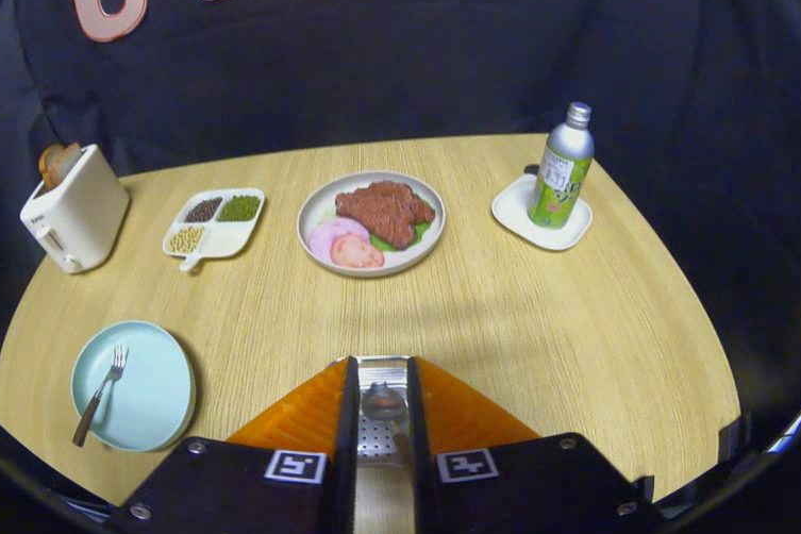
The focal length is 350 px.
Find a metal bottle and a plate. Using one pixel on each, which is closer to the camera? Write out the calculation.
Metal bottle: at (570, 147), depth ≈ 35.4 cm
Plate: at (319, 205), depth ≈ 52.5 cm
Depths: 35.4 < 52.5
Closer to the camera: metal bottle
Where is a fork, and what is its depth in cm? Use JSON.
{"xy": [121, 349], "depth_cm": 33.0}
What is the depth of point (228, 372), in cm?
32.9
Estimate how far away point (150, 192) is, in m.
0.644
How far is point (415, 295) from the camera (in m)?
0.401
